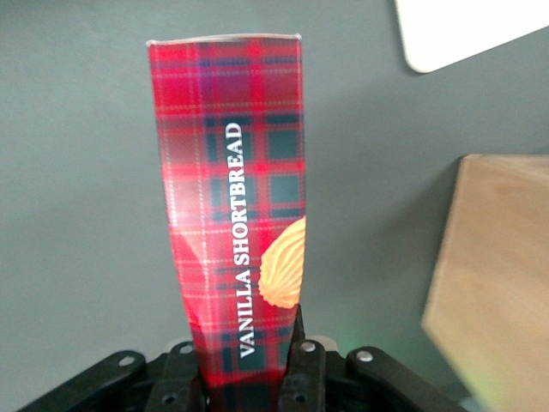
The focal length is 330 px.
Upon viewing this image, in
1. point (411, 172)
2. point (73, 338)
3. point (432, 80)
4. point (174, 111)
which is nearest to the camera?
point (174, 111)

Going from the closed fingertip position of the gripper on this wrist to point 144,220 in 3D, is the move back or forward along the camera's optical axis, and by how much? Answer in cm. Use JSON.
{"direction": "forward", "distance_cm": 36.4}

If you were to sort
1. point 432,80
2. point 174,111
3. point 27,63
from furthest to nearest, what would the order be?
1. point 432,80
2. point 27,63
3. point 174,111

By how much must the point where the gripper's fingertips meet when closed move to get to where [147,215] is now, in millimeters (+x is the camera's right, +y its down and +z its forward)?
(-193, -45, 361)

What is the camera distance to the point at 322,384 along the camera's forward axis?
0.309 ft

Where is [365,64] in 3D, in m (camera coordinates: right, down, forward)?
(0.129, -0.211, 0.479)

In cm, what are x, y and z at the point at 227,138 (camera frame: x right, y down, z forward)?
(-1.3, -2.0, 9.1)

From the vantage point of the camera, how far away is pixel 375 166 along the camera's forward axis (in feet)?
1.78

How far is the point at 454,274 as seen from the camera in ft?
1.91

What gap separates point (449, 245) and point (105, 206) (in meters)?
0.58

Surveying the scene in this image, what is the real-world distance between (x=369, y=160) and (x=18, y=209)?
0.54 metres

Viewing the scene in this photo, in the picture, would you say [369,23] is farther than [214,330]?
Yes

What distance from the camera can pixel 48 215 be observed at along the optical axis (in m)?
0.51

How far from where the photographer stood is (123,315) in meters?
0.59

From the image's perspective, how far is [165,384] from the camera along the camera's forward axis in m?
0.10

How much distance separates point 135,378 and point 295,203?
0.253ft

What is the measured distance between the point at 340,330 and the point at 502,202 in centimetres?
37.7

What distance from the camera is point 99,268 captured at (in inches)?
21.65

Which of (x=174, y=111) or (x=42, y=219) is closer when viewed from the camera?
(x=174, y=111)

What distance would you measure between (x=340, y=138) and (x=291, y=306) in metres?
0.45

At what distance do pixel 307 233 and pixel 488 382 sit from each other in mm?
358

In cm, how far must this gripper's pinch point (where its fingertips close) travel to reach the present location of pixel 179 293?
46.5

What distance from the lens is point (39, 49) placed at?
0.42 metres

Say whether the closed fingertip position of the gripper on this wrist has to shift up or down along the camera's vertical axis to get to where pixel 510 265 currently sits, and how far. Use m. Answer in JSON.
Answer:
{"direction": "down", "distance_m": 0.025}

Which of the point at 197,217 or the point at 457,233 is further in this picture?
the point at 457,233

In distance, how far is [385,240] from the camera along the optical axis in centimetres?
60.2

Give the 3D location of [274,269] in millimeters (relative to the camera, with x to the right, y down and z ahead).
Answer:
(-1, 18, 101)
